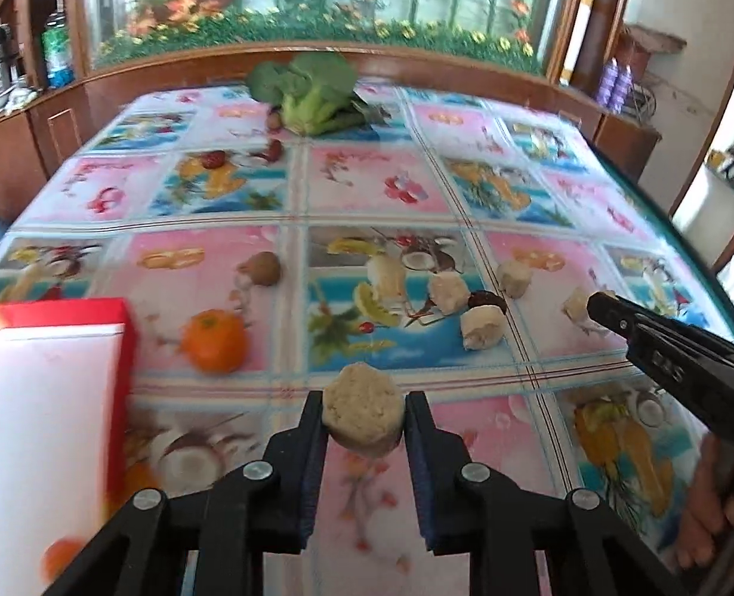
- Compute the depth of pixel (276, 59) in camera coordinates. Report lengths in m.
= 0.979
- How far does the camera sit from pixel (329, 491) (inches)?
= 5.9
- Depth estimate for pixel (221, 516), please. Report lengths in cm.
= 6.1
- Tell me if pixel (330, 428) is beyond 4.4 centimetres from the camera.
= Yes.
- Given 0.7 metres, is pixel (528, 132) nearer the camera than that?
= Yes.
